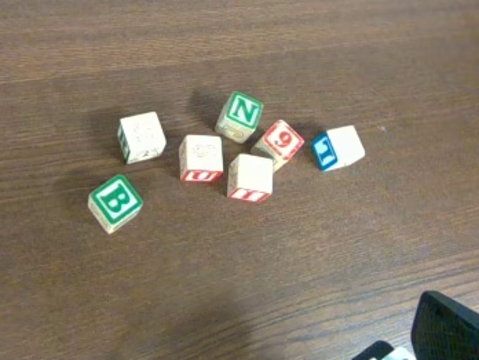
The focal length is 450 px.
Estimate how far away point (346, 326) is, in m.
0.377
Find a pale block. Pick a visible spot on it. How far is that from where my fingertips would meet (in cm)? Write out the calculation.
Where the fingertips would meet: pixel (193, 320), depth ≈ 9.5 cm
Pale block: pixel (139, 137), depth ≈ 35.8 cm
Ahead = object depth − fingertip depth = 35.8 − 9.5 = 26.3 cm
Right of the fingertips ≈ -4.5 cm
Down from the fingertips ≈ -5.3 cm
Straight-line distance = √(ahead² + right² + down²) = √(26.3² + (-4.5)² + (-5.3)²) = 27.2 cm
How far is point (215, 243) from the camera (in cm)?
37.4
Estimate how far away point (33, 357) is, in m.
0.310
